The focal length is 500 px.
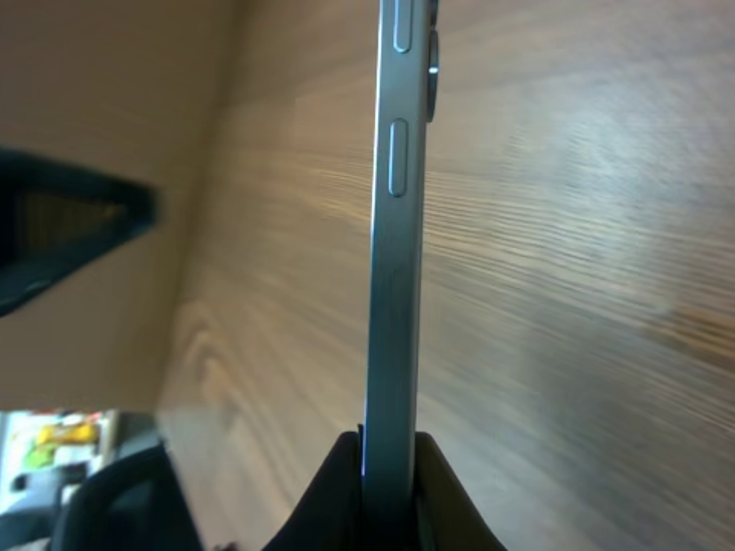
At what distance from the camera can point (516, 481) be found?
236mm

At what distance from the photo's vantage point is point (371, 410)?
71 millimetres

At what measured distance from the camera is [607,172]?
8.52 inches

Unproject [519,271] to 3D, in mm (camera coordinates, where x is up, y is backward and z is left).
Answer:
(2, -250, -78)

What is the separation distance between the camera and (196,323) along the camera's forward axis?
711mm

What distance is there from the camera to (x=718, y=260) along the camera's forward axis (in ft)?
0.574

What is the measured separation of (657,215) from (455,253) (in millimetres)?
117

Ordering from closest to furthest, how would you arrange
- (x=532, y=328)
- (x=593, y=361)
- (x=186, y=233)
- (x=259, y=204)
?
(x=593, y=361)
(x=532, y=328)
(x=259, y=204)
(x=186, y=233)

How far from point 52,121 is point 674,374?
76.4cm

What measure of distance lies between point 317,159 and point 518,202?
0.243m

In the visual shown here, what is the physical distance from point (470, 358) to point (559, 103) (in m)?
0.140

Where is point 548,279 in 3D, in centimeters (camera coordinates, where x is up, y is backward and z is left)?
(-0.2, -23.5, -8.7)

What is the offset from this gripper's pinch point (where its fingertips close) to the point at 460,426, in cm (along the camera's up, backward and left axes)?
(-4.8, -17.6, -4.7)

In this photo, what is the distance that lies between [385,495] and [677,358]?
160 mm

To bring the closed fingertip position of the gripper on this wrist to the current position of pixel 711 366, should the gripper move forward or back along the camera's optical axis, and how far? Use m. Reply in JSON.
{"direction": "forward", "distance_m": 0.078}

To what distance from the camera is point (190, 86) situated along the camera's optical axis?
29.22 inches

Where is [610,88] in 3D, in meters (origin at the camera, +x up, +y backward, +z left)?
(0.085, -0.220, -0.111)

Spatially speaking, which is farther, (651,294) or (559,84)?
(559,84)

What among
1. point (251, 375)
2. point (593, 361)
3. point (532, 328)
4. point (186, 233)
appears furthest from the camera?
point (186, 233)

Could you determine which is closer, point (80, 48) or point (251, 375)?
point (251, 375)

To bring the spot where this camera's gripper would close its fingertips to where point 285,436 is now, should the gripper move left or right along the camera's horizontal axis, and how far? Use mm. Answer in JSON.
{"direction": "left", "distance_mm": 76}

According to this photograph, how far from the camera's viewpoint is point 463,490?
6.9cm

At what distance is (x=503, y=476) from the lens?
24.3 cm

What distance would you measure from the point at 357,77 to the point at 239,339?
0.310 metres

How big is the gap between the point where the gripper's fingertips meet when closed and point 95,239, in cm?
13.8

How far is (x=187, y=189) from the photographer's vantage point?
2.566 feet

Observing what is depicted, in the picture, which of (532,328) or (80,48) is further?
(80,48)
